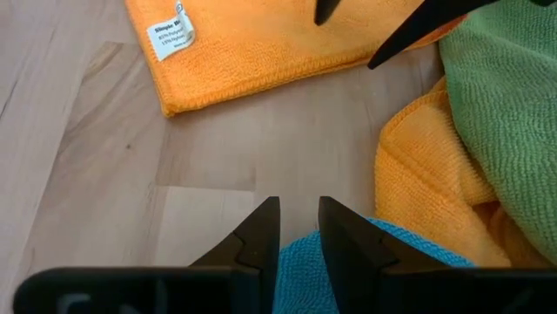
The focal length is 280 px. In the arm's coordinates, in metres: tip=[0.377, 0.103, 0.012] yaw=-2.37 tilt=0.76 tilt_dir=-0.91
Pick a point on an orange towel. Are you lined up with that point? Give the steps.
Orange towel: at (259, 47)
Going straight down, the gripper lands at: (291, 219)
Gap right in the image ≈ -0.018 m
Gap up in the image ≈ 0.095 m
Image right, in the arm's axes = (cos(yaw), sin(yaw)) = (cos(-2.37), sin(-2.37)) = (-0.717, -0.697)
Image up, in the arm's axes = (-sin(yaw), cos(yaw)) = (0.697, -0.717)
Move = gap right × image right + gap up × image up = -0.018 × (-0.717, -0.697) + 0.095 × (0.697, -0.717) = (0.079, -0.056) m
Goal = tip + move = (0.377, 0.103) + (0.079, -0.056) = (0.456, 0.047) m
Distance to move = √(0.079² + (-0.056)²) = 0.097 m
Lined up (within 0.02 m)? 0.097 ≥ 0.02, so no
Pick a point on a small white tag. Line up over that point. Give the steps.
Small white tag: at (171, 34)
Going straight down, the gripper lands at: (291, 219)
Gap right in the image ≈ -0.066 m
Gap up in the image ≈ 0.095 m
Image right, in the arm's axes = (cos(yaw), sin(yaw)) = (cos(-2.37), sin(-2.37)) = (-0.717, -0.697)
Image up, in the arm's axes = (-sin(yaw), cos(yaw)) = (0.697, -0.717)
Move = gap right × image right + gap up × image up = -0.066 × (-0.717, -0.697) + 0.095 × (0.697, -0.717) = (0.114, -0.022) m
Goal = tip + move = (0.377, 0.103) + (0.114, -0.022) = (0.491, 0.081) m
Distance to move = √(0.114² + (-0.022)²) = 0.116 m
Lined up before the move (within 0.02 m)? 0.116 ≥ 0.02, so no
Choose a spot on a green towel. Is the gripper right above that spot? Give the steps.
Green towel: at (499, 48)
Going straight down, the gripper lands at: (291, 219)
Gap right in the image ≈ 0.115 m
Gap up in the image ≈ 0.092 m
Image right, in the arm's axes = (cos(yaw), sin(yaw)) = (cos(-2.37), sin(-2.37)) = (-0.717, -0.697)
Image up, in the arm's axes = (-sin(yaw), cos(yaw)) = (0.697, -0.717)
Move = gap right × image right + gap up × image up = 0.115 × (-0.717, -0.697) + 0.092 × (0.697, -0.717) = (-0.018, -0.146) m
Goal = tip + move = (0.377, 0.103) + (-0.018, -0.146) = (0.359, -0.043) m
Distance to move = √((-0.018)² + (-0.146)²) = 0.147 m
Lined up (within 0.02 m)? 0.147 ≥ 0.02, so no
